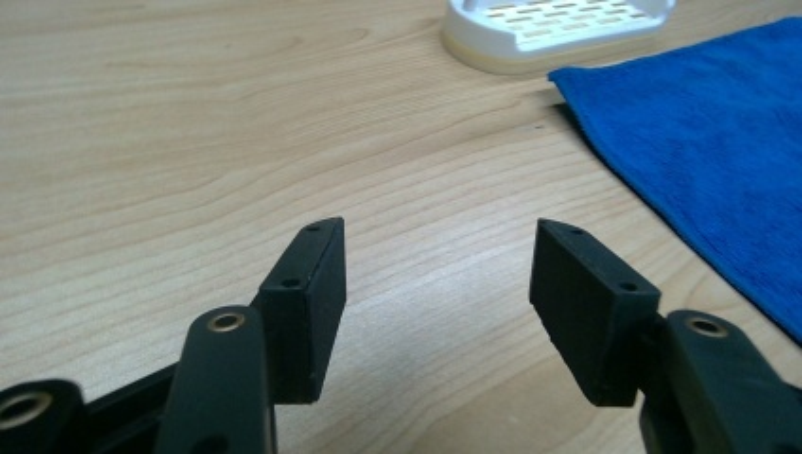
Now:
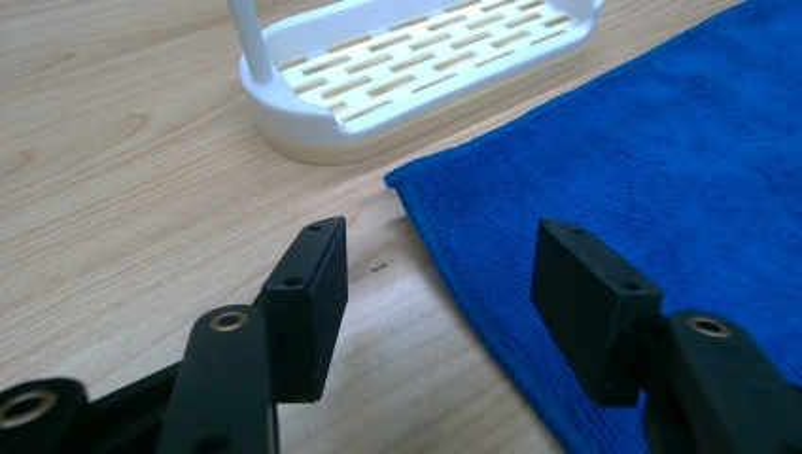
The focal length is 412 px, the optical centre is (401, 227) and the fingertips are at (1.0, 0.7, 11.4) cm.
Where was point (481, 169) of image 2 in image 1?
[598, 86]
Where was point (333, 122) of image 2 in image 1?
[514, 38]
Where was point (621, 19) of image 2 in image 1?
[676, 26]
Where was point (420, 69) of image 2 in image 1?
[553, 27]
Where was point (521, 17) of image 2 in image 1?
[614, 10]
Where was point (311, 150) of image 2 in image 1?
[489, 59]
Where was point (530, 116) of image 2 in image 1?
[625, 64]
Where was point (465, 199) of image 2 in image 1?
[590, 98]
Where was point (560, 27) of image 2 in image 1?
[641, 19]
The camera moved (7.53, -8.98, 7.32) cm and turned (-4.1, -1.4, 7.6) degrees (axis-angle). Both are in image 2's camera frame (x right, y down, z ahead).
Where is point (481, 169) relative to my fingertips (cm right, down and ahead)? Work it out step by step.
In image 1: (598, 86)
Lens distortion: small
Corrected for the turn = (598, 86) rotated by (4.1, 1.4, -7.6) degrees = (593, 23)
Shift in y = 23 - 169 = -146 px
Pixels from centre = 23 - 227 = -204 px
Depth = (focal length * move down - pixels from centre * move ahead) / shift = (412 * (-8.98) - (-204) * 7.32) / (-146) = (-3699.76 - (-1493.28)) / (-146) = -2206.48 / (-146) = 15.1 cm
Right of the camera = (x - centre x) * depth / focal length = (481 - 401) * 15.1 / 412 = 2.9 cm
Down from the camera = (y - centre y) * depth / focal length = (169 - 227) * 15.1 / 412 = -2.1 cm
Offset = (right, down, depth) - fingertips = (2.9, -2.1, 15.1) - (1.0, 0.7, 11.4) = (1.9, -2.8, 3.7) cm
Between the fingers? no
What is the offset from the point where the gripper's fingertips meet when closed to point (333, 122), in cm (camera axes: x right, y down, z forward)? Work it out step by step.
In image 1: (514, 38)
Lens distortion: small
Corrected for the turn = (514, 38) rotated by (4.1, 1.4, -7.6) degrees = (500, -15)
Shift in x = 500 - 333 = 167 px
Pixels from centre = 500 - 401 = 99 px
Depth = (focal length * move right - pixels from centre * move ahead) / shift = (412 * 7.53 - 99 * 7.32) / 167 = (3102.36 - 724.68) / 167 = 2377.68 / 167 = 14.2 cm
Right of the camera = (x - centre x) * depth / focal length = (333 - 401) * 14.2 / 412 = -2.3 cm
Down from the camera = (y - centre y) * depth / focal length = (122 - 227) * 14.2 / 412 = -3.6 cm
Offset = (right, down, depth) - fingertips = (-2.3, -3.6, 14.2) - (1.0, 0.7, 11.4) = (-3.3, -4.3, 2.8) cm
Between the fingers? no
